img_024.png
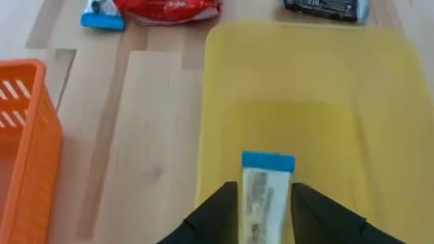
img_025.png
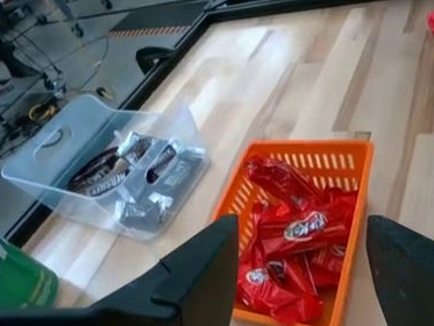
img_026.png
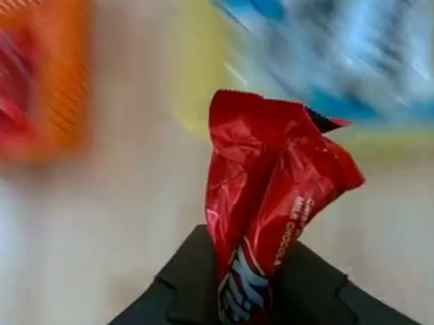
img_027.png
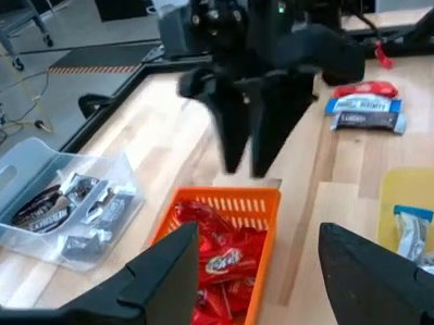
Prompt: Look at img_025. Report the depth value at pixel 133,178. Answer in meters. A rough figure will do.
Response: The camera is separated from pixel 133,178 by 0.35 m.

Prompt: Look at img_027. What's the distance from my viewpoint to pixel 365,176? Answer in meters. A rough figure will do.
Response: Pixel 365,176 lies at roughly 0.39 m from the camera.

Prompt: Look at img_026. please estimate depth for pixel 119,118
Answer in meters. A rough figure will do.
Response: The depth at pixel 119,118 is 0.27 m.

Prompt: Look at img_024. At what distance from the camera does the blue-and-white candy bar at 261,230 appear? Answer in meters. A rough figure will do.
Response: Seen from the camera, the blue-and-white candy bar at 261,230 lies at a depth of 0.17 m.

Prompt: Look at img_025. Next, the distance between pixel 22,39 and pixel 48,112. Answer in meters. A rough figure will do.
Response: The straight-line distance between pixel 22,39 and pixel 48,112 is 1.64 m.

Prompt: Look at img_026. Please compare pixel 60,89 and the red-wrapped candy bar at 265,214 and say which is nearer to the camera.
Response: Of pixel 60,89 and the red-wrapped candy bar at 265,214, the one in front from the camera's view is the red-wrapped candy bar at 265,214.

